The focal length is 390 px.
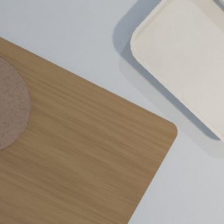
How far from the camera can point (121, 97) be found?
36.6 cm

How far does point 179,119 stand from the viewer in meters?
0.369

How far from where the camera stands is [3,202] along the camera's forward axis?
0.401 metres

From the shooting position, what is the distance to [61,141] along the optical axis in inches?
15.00

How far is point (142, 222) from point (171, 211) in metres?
0.032

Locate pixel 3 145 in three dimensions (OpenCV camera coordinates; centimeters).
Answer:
(-10.3, 3.2, 38.2)

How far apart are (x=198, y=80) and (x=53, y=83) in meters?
0.134

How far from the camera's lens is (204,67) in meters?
0.352

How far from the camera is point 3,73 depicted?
1.193 ft

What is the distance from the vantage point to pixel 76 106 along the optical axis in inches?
14.61

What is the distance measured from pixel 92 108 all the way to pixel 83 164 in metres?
0.058

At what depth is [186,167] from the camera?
381 mm

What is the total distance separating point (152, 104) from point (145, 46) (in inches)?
2.15

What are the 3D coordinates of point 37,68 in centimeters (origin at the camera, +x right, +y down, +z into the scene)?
(-6.8, -4.0, 36.5)

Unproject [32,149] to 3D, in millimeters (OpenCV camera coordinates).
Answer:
(-77, 36, 385)

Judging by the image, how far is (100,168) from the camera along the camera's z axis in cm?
38.5
